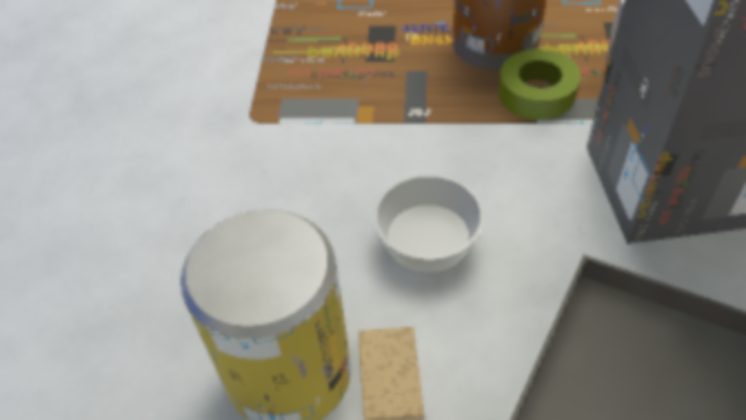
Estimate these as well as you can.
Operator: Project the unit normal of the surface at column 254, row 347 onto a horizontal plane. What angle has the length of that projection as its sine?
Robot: 89 deg
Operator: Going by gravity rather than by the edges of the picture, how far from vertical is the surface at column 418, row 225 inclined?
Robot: 90 deg
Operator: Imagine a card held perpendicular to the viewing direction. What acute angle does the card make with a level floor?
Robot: 40 deg
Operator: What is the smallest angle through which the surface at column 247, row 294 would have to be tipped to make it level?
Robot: 0 deg
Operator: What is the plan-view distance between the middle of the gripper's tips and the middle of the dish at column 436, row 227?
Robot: 24 cm
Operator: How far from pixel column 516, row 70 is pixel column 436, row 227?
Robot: 15 cm
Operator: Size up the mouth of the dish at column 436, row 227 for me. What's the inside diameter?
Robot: 6 cm
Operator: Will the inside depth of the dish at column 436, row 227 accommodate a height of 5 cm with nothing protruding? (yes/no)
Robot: no
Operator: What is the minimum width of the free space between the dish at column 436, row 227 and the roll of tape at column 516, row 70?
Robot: 10 cm
